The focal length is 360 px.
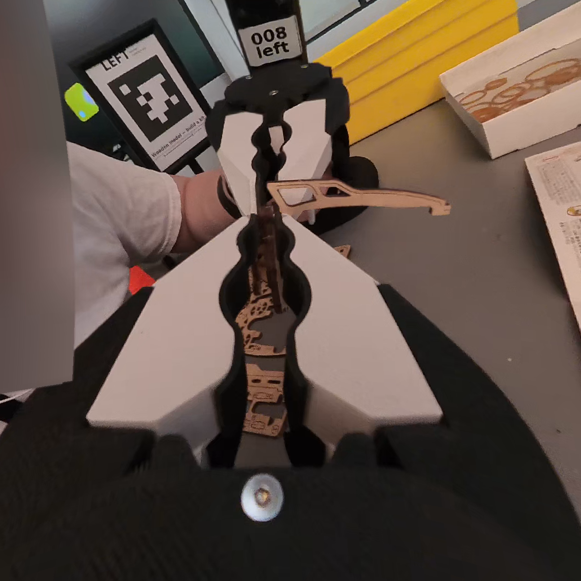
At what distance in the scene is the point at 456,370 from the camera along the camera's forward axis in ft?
0.25

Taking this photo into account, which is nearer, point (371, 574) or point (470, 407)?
point (371, 574)

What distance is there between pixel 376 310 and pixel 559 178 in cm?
21.2

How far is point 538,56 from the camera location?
1.253 ft

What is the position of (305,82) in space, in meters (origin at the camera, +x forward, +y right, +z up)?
(0.219, 0.009, 0.136)

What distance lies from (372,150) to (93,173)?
32.5 cm

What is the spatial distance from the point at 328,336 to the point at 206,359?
27mm

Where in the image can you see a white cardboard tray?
(565, 76)

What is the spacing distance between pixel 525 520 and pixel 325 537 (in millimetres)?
29

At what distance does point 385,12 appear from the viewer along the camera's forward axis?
7.178 ft

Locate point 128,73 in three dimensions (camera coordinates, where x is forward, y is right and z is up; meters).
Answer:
(0.749, -0.372, 0.499)

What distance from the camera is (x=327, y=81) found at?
220mm

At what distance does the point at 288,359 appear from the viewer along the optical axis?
77mm

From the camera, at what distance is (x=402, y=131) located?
16.80 inches

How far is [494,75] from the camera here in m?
0.40

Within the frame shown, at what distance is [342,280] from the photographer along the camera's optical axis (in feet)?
0.32
